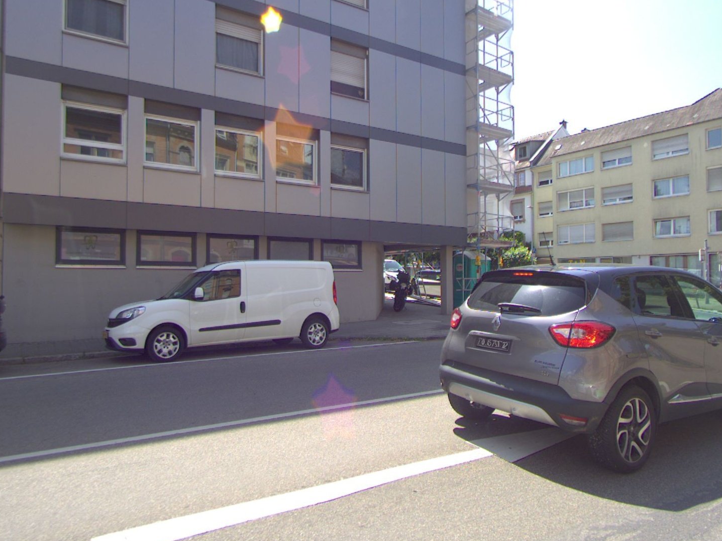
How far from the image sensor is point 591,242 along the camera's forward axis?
144 ft

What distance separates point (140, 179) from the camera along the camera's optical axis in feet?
37.5

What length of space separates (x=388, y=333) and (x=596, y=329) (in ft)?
28.0

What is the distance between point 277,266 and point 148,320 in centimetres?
272

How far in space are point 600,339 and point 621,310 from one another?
0.38m

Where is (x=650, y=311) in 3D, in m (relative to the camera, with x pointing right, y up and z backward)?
(2.41, -0.33, -4.31)

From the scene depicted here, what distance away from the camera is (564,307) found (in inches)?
158

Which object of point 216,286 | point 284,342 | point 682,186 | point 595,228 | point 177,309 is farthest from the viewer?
point 595,228

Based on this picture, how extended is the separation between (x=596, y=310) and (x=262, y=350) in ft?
23.5

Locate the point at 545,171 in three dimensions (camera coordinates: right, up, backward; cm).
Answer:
(1828, 946, -5050)

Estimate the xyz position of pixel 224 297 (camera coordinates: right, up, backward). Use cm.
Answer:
(-261, -49, -931)

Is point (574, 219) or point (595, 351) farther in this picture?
point (574, 219)

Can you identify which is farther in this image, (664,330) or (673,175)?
(673,175)

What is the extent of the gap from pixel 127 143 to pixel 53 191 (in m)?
1.94

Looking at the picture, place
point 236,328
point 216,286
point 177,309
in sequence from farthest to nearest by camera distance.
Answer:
1. point 216,286
2. point 236,328
3. point 177,309

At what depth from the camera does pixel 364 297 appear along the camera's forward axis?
15.7m

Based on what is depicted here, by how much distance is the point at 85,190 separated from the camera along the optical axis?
35.4 feet

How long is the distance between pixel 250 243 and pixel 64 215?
4.66 m

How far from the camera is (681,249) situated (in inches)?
1507

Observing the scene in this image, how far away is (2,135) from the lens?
986cm

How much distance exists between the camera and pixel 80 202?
1075 centimetres

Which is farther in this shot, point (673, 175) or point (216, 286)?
point (673, 175)

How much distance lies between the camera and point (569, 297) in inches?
160
